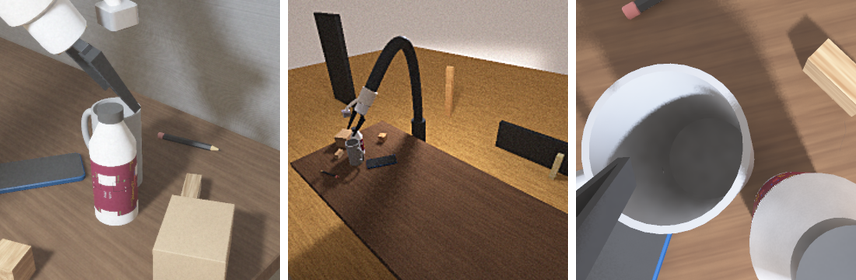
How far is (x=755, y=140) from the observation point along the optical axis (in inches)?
9.07

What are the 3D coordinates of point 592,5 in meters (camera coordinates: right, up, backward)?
(-0.096, 0.106, -0.258)

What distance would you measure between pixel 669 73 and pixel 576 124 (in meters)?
0.151

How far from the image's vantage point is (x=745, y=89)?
235 millimetres

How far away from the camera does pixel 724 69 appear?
23.9cm

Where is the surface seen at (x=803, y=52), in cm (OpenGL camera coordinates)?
(6.7, 6.7, -23.2)

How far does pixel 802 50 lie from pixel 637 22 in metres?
0.130

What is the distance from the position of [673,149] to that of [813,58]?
0.388 feet

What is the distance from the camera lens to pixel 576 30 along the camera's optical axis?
25.8cm

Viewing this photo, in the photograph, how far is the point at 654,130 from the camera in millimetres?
189

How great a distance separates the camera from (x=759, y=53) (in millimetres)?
236

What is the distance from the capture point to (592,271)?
0.229m

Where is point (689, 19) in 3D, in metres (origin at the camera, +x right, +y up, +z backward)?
(-0.020, 0.094, -0.246)

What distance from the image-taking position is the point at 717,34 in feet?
0.795

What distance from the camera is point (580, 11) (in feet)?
0.849
